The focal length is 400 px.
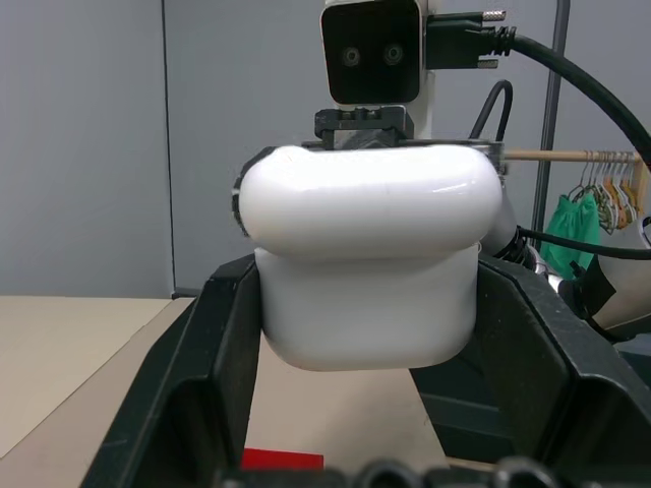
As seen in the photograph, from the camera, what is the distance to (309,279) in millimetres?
86

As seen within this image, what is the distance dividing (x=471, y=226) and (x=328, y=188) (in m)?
0.027

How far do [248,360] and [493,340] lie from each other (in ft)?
0.165

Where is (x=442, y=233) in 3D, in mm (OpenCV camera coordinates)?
(21, -2, 73)

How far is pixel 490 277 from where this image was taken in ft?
0.277

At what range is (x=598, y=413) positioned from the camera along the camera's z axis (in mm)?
61

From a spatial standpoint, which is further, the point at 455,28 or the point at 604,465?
the point at 455,28

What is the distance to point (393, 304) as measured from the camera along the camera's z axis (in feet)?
0.285

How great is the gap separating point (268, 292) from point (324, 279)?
0.013 m

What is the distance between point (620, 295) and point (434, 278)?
28.1 centimetres

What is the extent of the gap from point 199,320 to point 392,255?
0.037m

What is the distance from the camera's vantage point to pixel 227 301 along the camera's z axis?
0.075 metres

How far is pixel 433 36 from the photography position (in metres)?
0.158

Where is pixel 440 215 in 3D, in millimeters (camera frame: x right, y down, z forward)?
(20, -5, 71)

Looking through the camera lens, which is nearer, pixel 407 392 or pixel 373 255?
pixel 373 255

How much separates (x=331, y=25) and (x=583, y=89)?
10.6 cm

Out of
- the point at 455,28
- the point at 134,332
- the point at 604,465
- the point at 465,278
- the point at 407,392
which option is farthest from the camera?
the point at 134,332

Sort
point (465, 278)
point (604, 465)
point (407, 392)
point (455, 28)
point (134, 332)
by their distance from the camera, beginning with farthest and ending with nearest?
point (134, 332), point (407, 392), point (455, 28), point (465, 278), point (604, 465)

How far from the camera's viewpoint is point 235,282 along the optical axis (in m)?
0.081

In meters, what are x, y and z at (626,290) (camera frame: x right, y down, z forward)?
(0.216, 0.032, 0.284)

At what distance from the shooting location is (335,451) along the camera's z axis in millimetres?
346

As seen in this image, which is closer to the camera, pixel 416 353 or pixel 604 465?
pixel 604 465

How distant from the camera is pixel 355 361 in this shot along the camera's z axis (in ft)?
0.294
